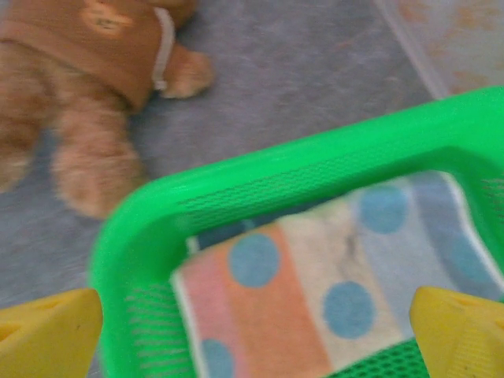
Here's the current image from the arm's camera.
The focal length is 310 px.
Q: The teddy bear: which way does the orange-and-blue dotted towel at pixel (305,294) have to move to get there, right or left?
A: left
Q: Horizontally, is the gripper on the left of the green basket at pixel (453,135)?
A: yes
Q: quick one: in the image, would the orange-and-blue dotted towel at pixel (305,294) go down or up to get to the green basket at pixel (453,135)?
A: up
